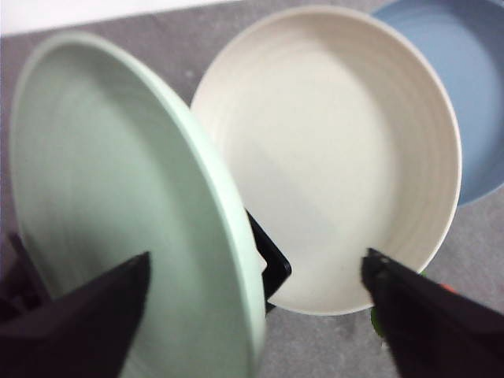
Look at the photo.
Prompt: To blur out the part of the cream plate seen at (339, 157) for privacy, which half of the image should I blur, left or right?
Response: right

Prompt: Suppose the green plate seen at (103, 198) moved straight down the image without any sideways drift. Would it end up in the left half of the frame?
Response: yes

